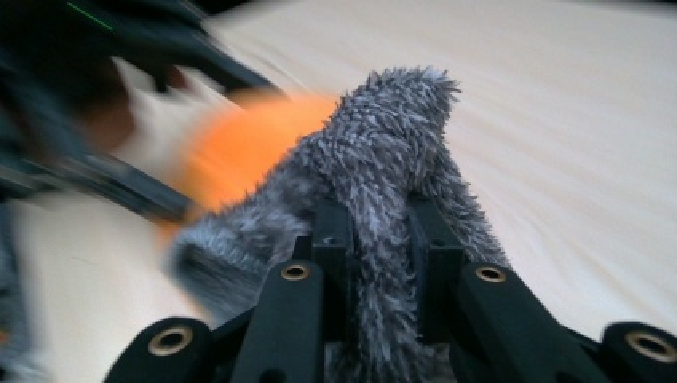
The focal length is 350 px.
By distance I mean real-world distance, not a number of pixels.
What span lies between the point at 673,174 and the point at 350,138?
24.0 centimetres

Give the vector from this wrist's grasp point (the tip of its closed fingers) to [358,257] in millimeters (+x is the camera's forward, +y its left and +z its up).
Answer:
(-30, 4, -9)

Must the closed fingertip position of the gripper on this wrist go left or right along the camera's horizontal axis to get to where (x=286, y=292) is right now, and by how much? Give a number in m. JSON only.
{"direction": "left", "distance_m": 0.018}

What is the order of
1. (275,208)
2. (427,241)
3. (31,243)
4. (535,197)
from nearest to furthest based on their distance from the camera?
1. (427,241)
2. (275,208)
3. (535,197)
4. (31,243)

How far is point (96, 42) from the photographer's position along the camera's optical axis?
16.3 cm

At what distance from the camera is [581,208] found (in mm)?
206

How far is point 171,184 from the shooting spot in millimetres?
268

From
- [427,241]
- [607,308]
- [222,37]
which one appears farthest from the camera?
[222,37]

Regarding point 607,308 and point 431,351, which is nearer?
point 431,351

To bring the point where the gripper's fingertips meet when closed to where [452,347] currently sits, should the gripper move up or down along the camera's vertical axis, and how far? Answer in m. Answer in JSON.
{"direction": "down", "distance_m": 0.026}

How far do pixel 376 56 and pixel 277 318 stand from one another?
35.5 centimetres

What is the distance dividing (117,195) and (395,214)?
11.7 cm

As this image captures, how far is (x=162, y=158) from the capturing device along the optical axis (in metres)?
0.293

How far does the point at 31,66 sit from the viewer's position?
0.146m

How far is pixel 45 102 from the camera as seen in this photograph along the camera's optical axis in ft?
0.463

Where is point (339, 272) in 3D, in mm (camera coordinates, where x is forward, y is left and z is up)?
(72, 0, -17)

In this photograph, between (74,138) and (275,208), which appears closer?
(275,208)

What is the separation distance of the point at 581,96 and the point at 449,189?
254 millimetres

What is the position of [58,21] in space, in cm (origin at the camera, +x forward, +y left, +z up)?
(15.1, 12.3, 7.5)

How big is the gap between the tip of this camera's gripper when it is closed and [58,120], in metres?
0.130

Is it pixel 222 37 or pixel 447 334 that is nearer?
pixel 447 334

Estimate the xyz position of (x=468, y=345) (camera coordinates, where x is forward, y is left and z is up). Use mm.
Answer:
(63, -24, -28)

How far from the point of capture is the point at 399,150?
8.9cm

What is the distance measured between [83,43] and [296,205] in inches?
5.75

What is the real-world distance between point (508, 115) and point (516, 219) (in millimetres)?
106

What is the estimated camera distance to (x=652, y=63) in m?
0.299

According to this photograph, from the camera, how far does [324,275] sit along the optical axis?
7.2cm
